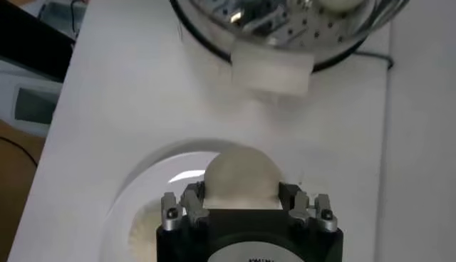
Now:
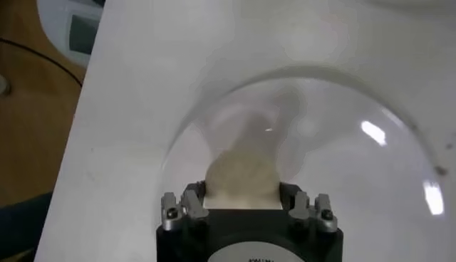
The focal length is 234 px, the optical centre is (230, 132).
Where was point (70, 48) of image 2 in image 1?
[16, 117]
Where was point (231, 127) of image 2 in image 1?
[155, 188]
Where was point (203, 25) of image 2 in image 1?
[132, 117]
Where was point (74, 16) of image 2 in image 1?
[21, 89]
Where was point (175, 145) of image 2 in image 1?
[114, 206]
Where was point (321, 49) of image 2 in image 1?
[213, 128]
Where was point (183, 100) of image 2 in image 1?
[120, 171]
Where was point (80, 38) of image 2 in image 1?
[27, 108]
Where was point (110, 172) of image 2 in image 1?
[62, 234]
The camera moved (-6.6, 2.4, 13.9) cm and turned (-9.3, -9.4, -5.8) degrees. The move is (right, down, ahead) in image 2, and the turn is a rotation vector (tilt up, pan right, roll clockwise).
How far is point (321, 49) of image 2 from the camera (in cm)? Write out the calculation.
In image 1: (213, 128)
Lens distortion: small
Without the rotation = (213, 128) rotated by (9.3, 9.4, 5.8) degrees = (254, 90)
Parallax in x = 254 − 321 = -67 px
Pixels from centre = 254 − 230 = 24 px
Depth = (focal length × move right − pixels from centre × move ahead) ÷ parallax = (234 × (-6.6) − 24 × 13.9) ÷ (-67) = (-1544.4 − 333.6) ÷ (-67) = -1878 ÷ (-67) = 28.0 cm
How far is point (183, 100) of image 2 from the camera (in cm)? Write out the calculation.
In image 1: (120, 171)
Lens distortion: small
Without the rotation = (120, 171) rotated by (9.3, 9.4, 5.8) degrees = (163, 123)
Parallax in y = 123 − 100 = 23 px
Pixels from centre = 123 − 132 = -9 px
Depth = (focal length × move down − pixels from centre × move ahead) ÷ parallax = (234 × 2.4 − (-9) × 13.9) ÷ 23 = (561.6 − (-125.1)) ÷ 23 = 686.7 ÷ 23 = 29.9 cm
